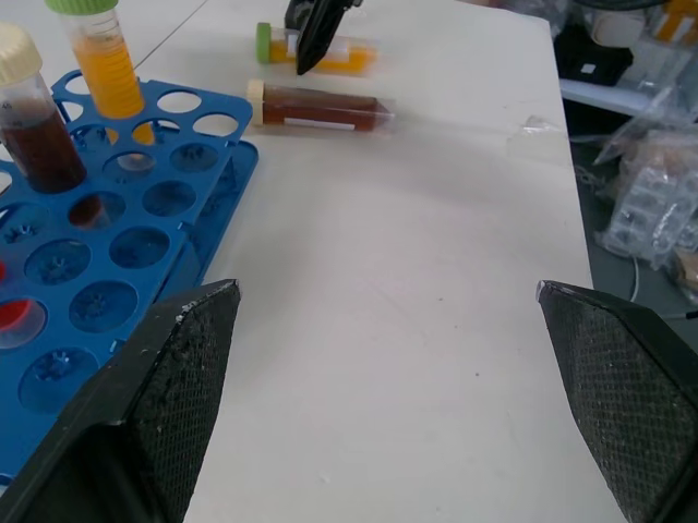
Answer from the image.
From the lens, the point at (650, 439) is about 64 mm away.
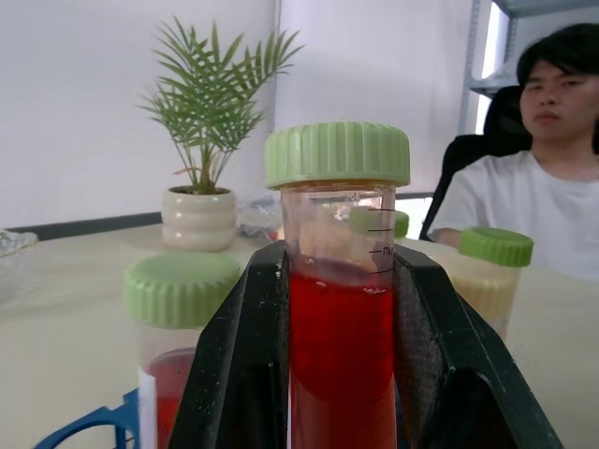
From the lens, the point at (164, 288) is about 101 mm away.
